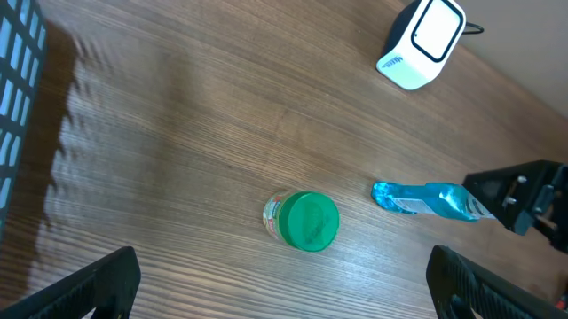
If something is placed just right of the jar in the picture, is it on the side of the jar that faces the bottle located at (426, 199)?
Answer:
yes
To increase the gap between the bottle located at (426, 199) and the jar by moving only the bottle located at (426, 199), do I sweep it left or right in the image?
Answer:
right
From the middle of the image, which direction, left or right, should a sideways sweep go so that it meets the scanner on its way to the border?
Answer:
right
